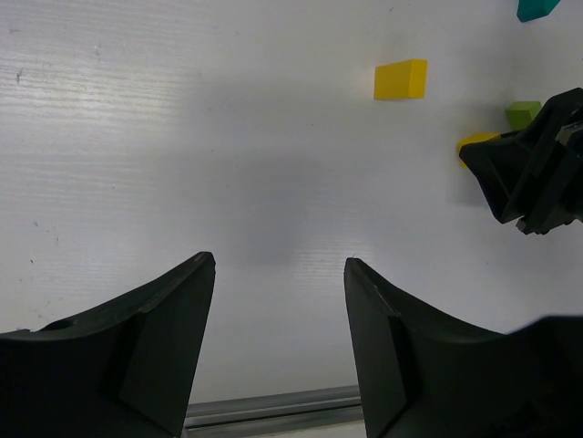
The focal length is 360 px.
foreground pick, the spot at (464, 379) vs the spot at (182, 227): spot at (464, 379)
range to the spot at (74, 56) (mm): 227
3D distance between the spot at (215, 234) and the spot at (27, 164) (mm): 135
